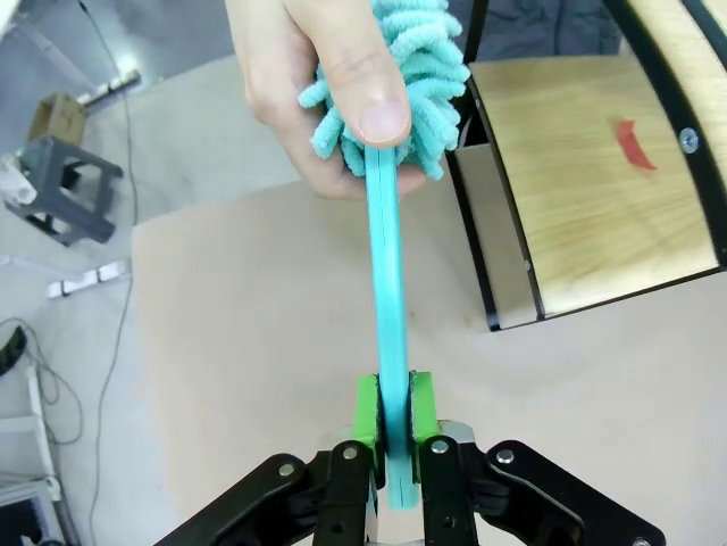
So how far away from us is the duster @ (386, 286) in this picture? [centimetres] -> Its depth is about 13.1 cm.
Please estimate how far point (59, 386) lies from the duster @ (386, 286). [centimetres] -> About 182.8 cm, straight-line.
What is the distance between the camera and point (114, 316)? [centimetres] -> Roughly 136.6 cm from the viewpoint.
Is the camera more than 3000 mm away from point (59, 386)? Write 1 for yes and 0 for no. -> 0
